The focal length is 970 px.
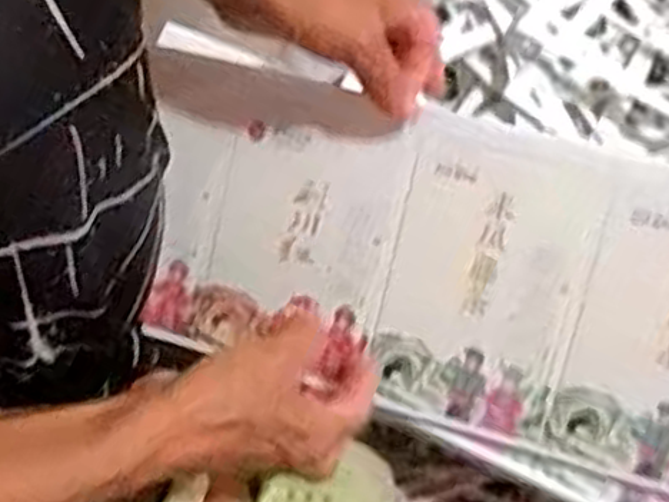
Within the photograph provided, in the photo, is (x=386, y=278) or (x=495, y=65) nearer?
(x=386, y=278)

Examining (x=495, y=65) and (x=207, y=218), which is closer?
(x=207, y=218)

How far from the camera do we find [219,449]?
1.325ft

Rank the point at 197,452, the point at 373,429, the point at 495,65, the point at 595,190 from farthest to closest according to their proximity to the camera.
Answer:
1. the point at 495,65
2. the point at 373,429
3. the point at 595,190
4. the point at 197,452

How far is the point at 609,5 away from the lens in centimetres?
71.6

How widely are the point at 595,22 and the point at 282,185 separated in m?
0.314

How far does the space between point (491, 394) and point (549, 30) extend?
27.7 centimetres

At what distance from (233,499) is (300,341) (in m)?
0.158

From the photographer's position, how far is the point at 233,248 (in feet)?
1.718

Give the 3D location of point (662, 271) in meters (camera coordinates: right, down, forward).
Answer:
(0.155, 0.008, 0.490)

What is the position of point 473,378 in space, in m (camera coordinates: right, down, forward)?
(0.070, 0.065, 0.519)

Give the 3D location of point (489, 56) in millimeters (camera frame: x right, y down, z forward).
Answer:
(111, -142, 714)

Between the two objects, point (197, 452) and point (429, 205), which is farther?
point (429, 205)

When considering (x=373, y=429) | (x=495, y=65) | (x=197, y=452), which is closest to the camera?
(x=197, y=452)

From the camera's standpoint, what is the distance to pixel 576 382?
1.682 feet

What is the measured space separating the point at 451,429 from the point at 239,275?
5.38 inches

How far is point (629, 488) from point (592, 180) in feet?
0.516

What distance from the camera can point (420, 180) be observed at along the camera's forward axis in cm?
50.1

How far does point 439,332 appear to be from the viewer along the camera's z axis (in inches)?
20.35

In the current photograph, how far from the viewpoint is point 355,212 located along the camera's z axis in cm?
51.1

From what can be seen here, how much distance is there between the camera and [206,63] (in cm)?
50.1

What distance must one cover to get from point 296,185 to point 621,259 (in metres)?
0.163

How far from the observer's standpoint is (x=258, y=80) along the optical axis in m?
0.500
